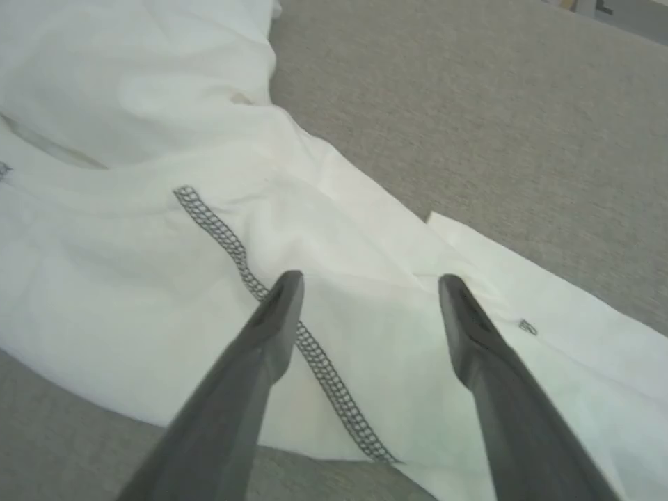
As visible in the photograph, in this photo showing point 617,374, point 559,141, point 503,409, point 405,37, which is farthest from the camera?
point 405,37

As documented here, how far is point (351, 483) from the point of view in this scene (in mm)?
134

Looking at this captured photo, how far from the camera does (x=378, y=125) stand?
18.5cm

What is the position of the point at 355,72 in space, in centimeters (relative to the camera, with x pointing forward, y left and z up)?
(20.1, -1.2, 10.5)

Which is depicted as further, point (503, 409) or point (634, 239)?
point (634, 239)

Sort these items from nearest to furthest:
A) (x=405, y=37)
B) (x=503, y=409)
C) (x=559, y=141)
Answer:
(x=503, y=409) → (x=559, y=141) → (x=405, y=37)

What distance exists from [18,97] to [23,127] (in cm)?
1.6

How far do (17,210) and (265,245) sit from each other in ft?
0.388

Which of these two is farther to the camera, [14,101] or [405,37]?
[405,37]

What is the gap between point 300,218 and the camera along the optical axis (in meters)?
0.147

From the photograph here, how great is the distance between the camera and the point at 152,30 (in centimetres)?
15.4

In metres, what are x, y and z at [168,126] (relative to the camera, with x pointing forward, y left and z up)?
(0.147, 0.070, 0.052)

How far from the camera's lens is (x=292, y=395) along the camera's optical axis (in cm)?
14.0

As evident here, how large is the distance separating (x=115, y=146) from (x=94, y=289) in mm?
63

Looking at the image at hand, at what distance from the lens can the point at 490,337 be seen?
80mm

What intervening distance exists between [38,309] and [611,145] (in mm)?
294

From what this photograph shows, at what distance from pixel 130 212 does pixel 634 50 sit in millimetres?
329

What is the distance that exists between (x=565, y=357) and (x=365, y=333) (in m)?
0.083

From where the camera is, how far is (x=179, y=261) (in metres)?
0.148

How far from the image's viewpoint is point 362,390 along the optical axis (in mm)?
135

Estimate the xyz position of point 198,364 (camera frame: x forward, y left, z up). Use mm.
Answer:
(143, 55, -46)

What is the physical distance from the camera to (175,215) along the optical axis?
14.9 centimetres

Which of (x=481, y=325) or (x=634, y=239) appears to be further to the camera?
(x=634, y=239)
